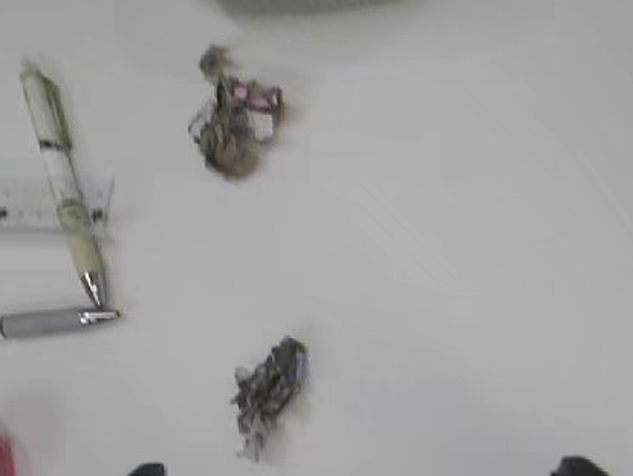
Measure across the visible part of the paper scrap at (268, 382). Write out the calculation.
Physical size ≈ 4.6 cm
Edge pixels: (238, 430), (296, 338)
Size in pixels = sqrt((296 - 238)^2 + (430 - 338)^2) = 109 px
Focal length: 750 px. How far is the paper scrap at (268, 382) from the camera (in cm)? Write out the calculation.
Distance = focal length * physical size / size in pixels = 750 * 4.6 / 109 = 31.7 cm
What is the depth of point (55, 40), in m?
0.403
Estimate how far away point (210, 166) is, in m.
0.356
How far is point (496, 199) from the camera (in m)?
0.334
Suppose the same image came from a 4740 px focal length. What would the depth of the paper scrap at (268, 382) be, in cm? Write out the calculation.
Distance = focal length * physical size / size in pixels = 4740 * 4.6 / 109 = 200.0 cm
